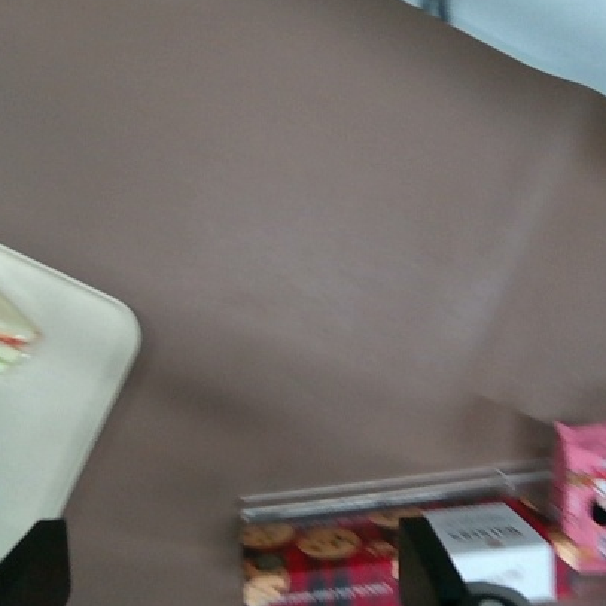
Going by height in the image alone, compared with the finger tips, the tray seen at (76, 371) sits higher.
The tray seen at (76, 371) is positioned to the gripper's left.
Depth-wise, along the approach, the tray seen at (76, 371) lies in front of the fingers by 33.0 centimeters.
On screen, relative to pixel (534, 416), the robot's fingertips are lower.
